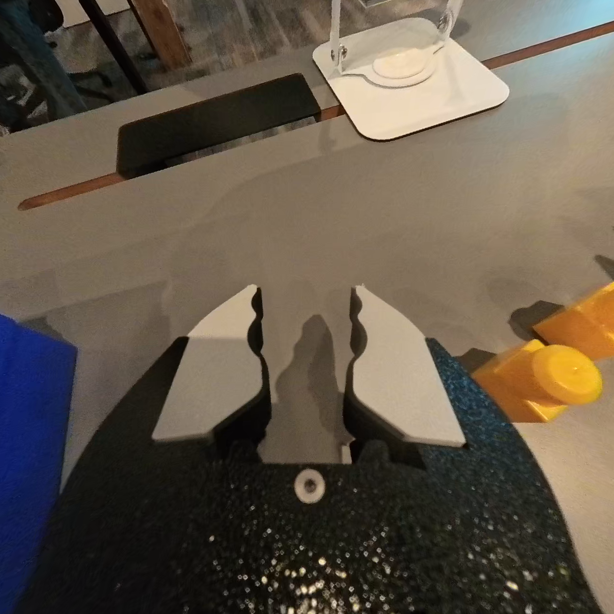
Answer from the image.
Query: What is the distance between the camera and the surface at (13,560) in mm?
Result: 140 mm
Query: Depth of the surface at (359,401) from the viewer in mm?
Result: 70 mm
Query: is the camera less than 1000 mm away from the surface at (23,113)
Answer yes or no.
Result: no
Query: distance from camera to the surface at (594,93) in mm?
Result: 262 mm
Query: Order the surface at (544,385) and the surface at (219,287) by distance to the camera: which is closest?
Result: the surface at (544,385)
